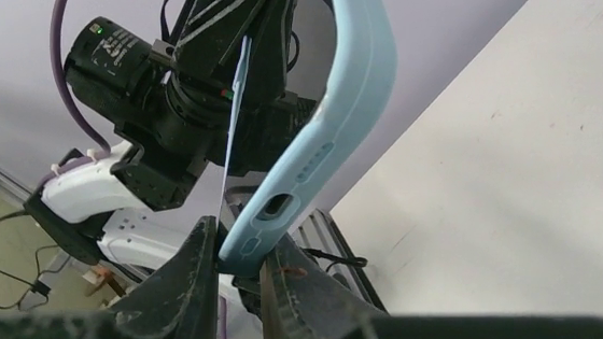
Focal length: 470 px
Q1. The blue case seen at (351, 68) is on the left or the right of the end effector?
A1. Pretty sure it's right.

